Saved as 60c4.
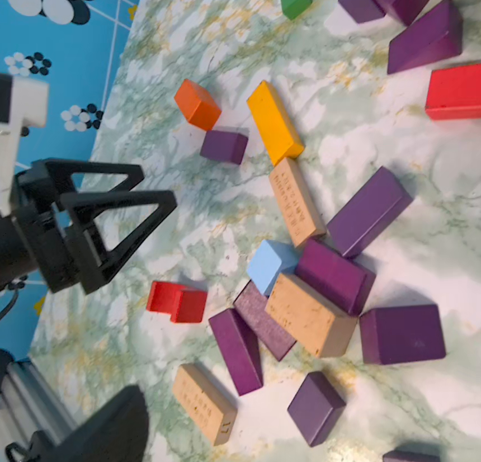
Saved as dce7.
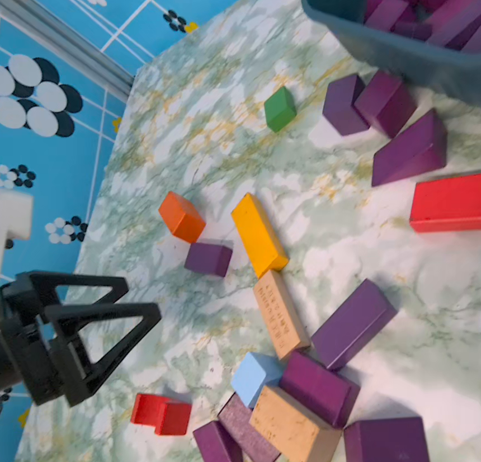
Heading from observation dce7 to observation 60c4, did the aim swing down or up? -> down
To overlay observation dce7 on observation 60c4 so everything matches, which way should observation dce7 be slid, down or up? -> up
